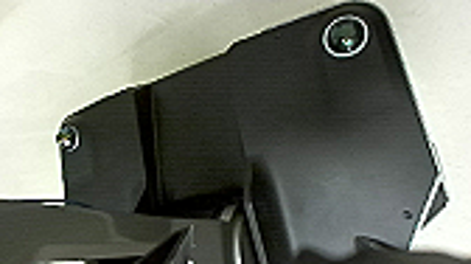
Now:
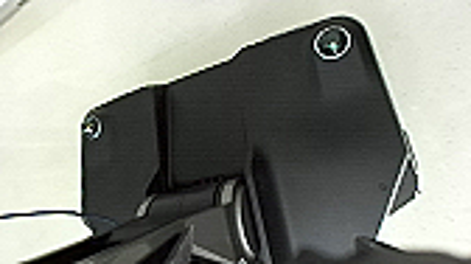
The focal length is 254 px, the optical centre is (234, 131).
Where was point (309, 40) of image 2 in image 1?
[318, 33]
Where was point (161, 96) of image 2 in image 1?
[144, 99]
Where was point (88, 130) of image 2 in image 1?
[64, 142]
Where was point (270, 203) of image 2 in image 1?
[274, 229]
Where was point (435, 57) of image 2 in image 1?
[458, 40]
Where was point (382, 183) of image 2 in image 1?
[407, 211]
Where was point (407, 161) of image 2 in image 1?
[439, 183]
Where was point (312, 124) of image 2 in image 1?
[321, 137]
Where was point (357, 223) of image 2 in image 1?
hidden
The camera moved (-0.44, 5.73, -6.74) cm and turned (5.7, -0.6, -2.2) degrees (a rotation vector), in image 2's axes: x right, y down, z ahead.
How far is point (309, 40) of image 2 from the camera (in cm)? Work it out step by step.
Same point in image 1: (318, 33)
Lens distortion: small
Without the rotation = (318, 33) rotated by (-5.7, 0.6, 2.2) degrees = (321, 64)
Shift in y = 64 - 40 = 24 px
Pixels from centre = 64 - 131 = -67 px
Depth = (focal length * move down - pixels from centre * move ahead) / shift = (254 * 5.73 - (-67) * (-6.74)) / 24 = (1455.42 - 451.58) / 24 = 1003.84 / 24 = 41.8 cm
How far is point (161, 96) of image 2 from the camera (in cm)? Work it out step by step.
Same point in image 1: (144, 99)
Lens distortion: small
Without the rotation = (144, 99) rotated by (-5.7, 0.6, 2.2) degrees = (148, 121)
Shift in y = 121 - 96 = 25 px
Pixels from centre = 121 - 131 = -10 px
Depth = (focal length * move down - pixels from centre * move ahead) / shift = (254 * 5.73 - (-10) * (-6.74)) / 25 = (1455.42 - 67.4) / 25 = 1388.02 / 25 = 55.5 cm
